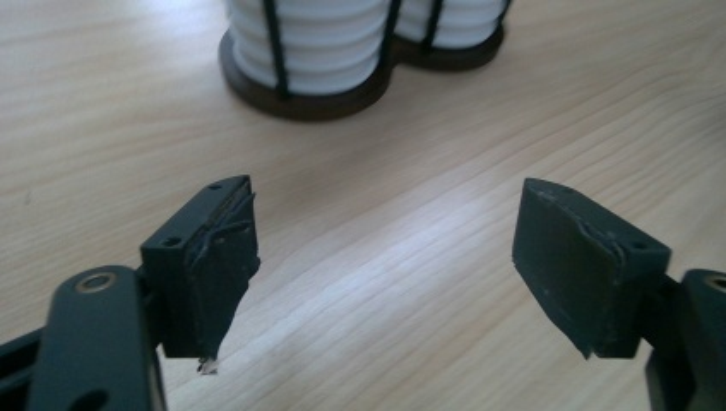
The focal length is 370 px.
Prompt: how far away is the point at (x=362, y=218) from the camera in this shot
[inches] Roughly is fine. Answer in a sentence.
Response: It's 7 inches away.

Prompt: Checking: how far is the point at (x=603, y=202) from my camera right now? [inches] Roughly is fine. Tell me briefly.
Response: 8 inches, roughly.

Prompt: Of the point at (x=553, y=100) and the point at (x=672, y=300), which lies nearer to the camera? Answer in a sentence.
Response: The nearer one is the point at (x=672, y=300).

